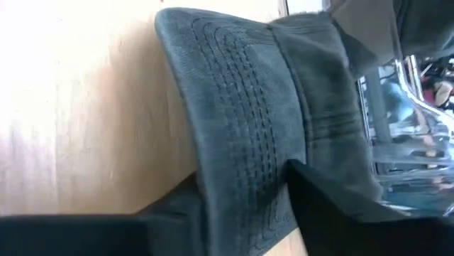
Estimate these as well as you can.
<question>move needed by the fingertips to reach the hat at (265, 82), gripper frame
[mm] Reply in plain English.</question>
<answer>Your fingertips get to the hat at (265, 82) if you move the hand 5 mm to the right, 41 mm up and 1 mm forward.</answer>
